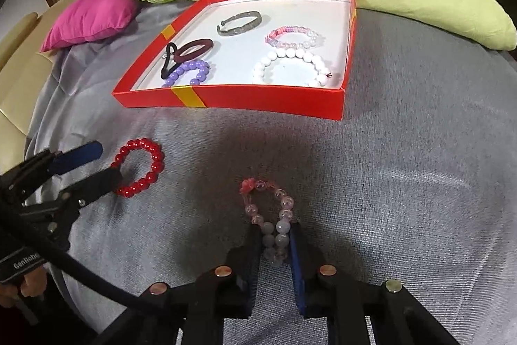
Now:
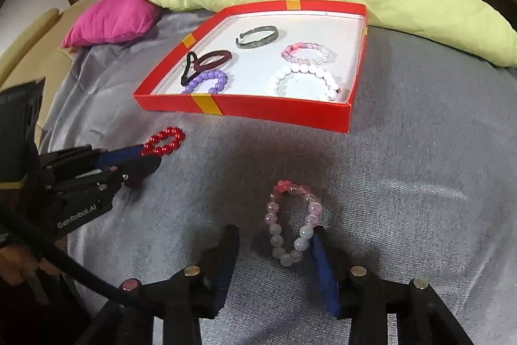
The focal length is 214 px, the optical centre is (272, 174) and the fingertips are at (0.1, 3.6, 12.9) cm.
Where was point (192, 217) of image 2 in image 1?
[180, 220]
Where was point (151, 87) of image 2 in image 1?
[130, 83]
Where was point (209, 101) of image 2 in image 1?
[190, 93]
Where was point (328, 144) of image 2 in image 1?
[320, 133]
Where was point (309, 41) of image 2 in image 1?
[295, 25]
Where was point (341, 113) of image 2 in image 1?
[334, 99]
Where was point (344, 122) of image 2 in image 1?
[337, 108]
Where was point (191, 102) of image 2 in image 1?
[172, 96]
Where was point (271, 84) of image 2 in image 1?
[256, 71]
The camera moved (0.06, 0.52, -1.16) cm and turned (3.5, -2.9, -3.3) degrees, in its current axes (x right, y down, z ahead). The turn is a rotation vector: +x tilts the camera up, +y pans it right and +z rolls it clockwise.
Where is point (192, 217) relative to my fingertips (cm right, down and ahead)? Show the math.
In image 1: (180, 220)
Lens distortion: small
Without the rotation = (180, 220) rotated by (-3.5, 2.9, 3.3) degrees = (189, 228)
Parallax in y = 228 - 217 = 11 px
Pixels from centre = 228 - 174 = 54 px
Depth = (focal length * move down - pixels from centre * move ahead) / parallax = (214 * 0.52 - 54 * (-1.16)) / 11 = (111.28 - (-62.64)) / 11 = 173.92 / 11 = 15.8 cm
Right of the camera: about -6.3 cm
Down from the camera: about 3.3 cm
Offset = (right, down, depth) - fingertips = (-6.3, 3.3, 15.8) - (0.1, 3.6, 12.9) = (-6.4, -0.3, 2.9) cm
Would closing now pinch that exact spot? no
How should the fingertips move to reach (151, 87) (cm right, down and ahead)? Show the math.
In image 1: (130, 83)
Lens distortion: too large to triangulate
Estimated depth: about 25.0 cm
Right of the camera: about -17.2 cm
Down from the camera: about -12.4 cm
Offset = (right, down, depth) - fingertips = (-17.2, -12.4, 25.0) - (0.1, 3.6, 12.9) = (-17.3, -16.0, 12.1) cm
Would closing now pinch that exact spot? no
